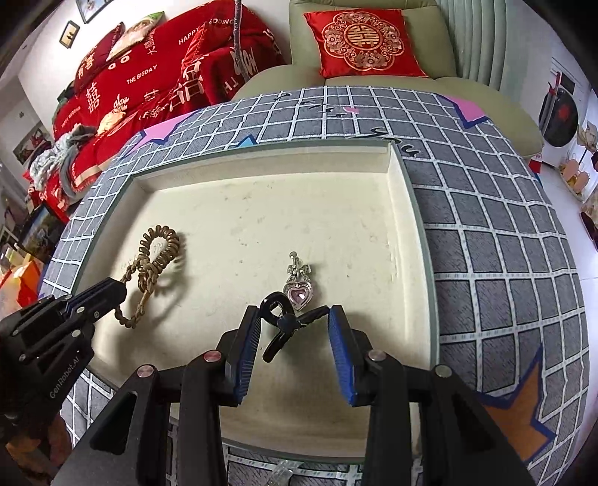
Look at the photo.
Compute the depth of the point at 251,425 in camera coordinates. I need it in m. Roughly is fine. Its depth is about 0.11 metres.
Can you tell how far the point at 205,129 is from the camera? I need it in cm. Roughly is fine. Close to 30 centimetres.
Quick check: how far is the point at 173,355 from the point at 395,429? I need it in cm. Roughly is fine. ~15 centimetres
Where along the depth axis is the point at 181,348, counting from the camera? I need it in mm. It's roughly 137 millimetres from the lens.
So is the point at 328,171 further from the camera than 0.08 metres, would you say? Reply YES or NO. YES.
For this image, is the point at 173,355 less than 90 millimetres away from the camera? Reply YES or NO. NO.
